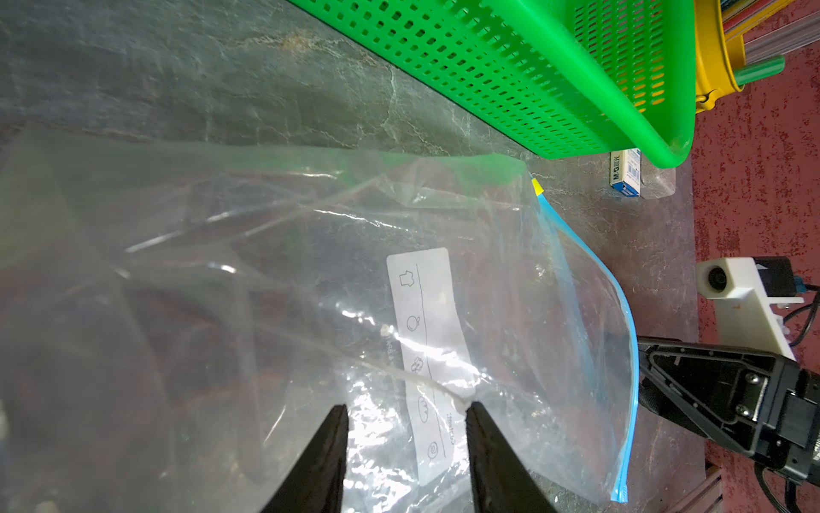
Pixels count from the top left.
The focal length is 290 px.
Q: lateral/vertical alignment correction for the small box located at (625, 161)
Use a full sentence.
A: The alignment correction needed for the small box in the gripper's frame is 0.269 m to the right and 0.024 m up.
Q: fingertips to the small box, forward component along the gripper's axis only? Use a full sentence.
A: The axial distance from the jaws to the small box is 0.302 m.
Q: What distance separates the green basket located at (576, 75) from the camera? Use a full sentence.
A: The range from the camera to the green basket is 0.136 m.
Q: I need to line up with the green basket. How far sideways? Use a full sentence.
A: The horizontal offset in the image from the tool tip to the green basket is 0.080 m to the right.
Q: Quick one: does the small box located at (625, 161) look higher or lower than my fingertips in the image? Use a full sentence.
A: The small box located at (625, 161) is higher in the image.
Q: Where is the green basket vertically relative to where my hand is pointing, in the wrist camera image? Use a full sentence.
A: In the wrist camera image, the vertical offset of the green basket from the gripper's pointing line is 0.097 m up.
